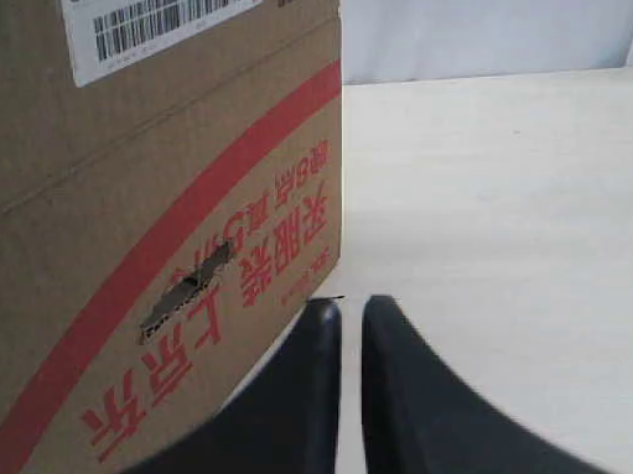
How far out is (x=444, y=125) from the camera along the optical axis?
57.9cm

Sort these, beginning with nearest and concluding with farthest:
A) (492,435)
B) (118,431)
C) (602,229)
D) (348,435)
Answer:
(492,435) → (118,431) → (348,435) → (602,229)

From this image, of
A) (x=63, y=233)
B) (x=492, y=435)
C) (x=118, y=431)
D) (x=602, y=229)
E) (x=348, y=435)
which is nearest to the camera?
(x=492, y=435)

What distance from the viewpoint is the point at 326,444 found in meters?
0.068

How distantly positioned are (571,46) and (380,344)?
65.5 cm

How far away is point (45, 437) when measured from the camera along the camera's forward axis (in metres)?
0.214

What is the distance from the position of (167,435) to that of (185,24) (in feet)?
0.602

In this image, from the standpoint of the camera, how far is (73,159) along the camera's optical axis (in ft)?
0.605

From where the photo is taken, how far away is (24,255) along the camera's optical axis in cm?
18.0

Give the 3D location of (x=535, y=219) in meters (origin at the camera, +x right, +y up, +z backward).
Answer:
(0.164, 0.013, -0.453)

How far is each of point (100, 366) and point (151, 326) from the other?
0.087ft

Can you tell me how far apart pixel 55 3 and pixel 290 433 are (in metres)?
0.142

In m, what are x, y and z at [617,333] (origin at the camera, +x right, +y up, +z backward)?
(0.177, -0.056, -0.361)

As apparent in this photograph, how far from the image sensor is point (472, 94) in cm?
62.9

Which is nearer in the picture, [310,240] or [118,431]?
[118,431]

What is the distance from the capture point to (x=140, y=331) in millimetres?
243

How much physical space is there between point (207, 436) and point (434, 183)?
1.464 feet

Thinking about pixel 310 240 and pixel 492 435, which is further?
pixel 310 240

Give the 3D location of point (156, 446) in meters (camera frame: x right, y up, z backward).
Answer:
(-0.071, -0.093, -0.282)

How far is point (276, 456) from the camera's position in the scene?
0.064m

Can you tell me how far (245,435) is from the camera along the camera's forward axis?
0.228 ft

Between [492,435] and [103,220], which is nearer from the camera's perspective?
[492,435]

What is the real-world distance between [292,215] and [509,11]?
42.5cm
